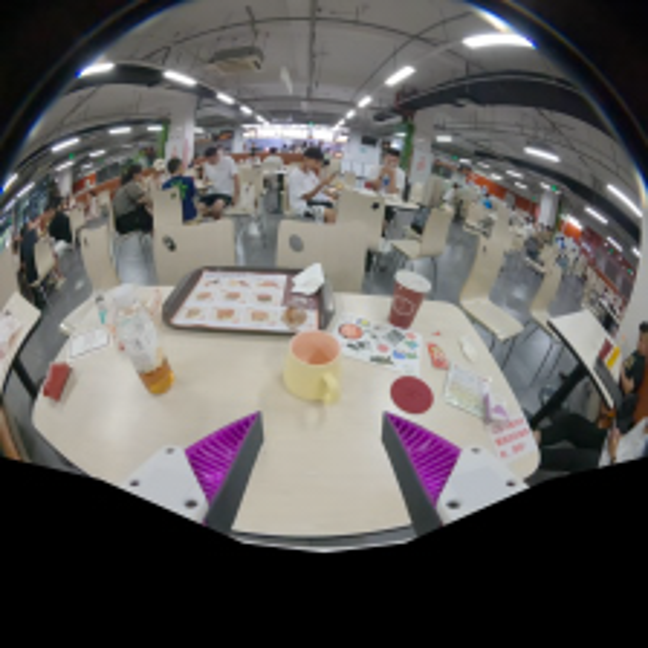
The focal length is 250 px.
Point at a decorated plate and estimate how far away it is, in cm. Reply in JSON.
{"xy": [365, 337], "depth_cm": 57.5}
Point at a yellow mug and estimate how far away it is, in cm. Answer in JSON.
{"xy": [313, 365], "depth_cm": 37.2}
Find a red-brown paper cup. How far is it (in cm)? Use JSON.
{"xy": [409, 299], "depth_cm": 55.7}
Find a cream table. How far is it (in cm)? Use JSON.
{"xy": [319, 470], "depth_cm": 32.3}
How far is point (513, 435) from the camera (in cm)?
36.7
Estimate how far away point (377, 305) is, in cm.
68.4
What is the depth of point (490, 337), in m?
1.937
